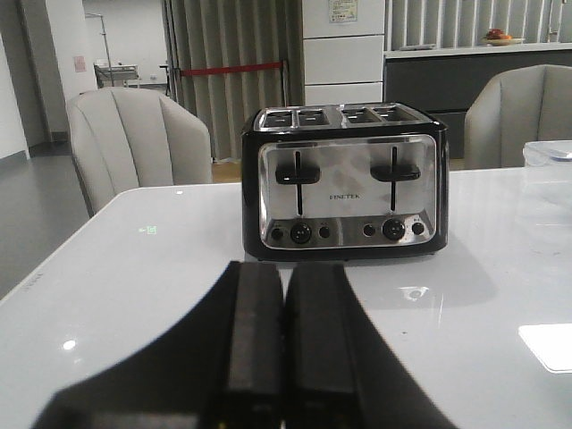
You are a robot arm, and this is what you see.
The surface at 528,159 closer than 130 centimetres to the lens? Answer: Yes.
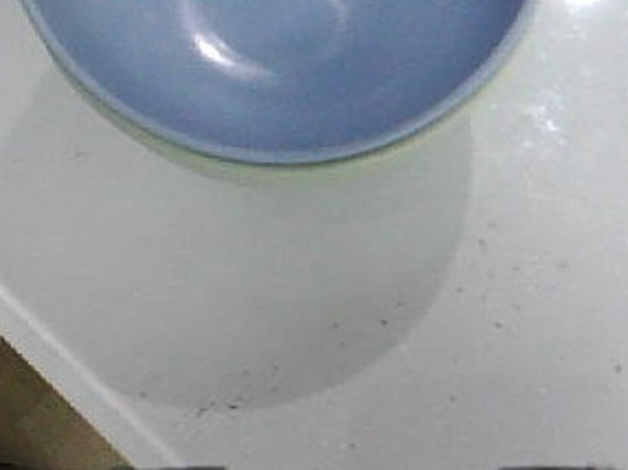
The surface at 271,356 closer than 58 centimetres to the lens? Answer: Yes.
